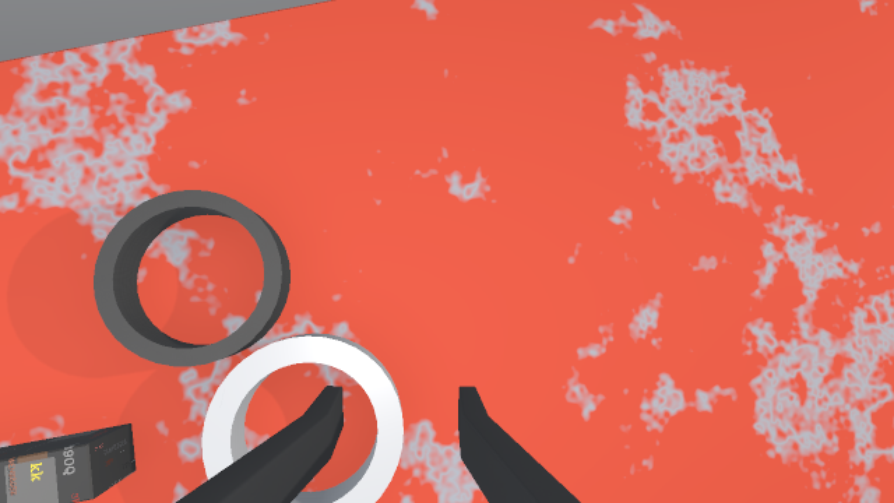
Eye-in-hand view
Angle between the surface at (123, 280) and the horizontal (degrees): 90
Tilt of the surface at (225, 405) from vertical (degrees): 90
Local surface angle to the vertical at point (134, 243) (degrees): 0
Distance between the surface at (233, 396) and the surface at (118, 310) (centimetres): 7
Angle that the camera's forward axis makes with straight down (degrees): 10
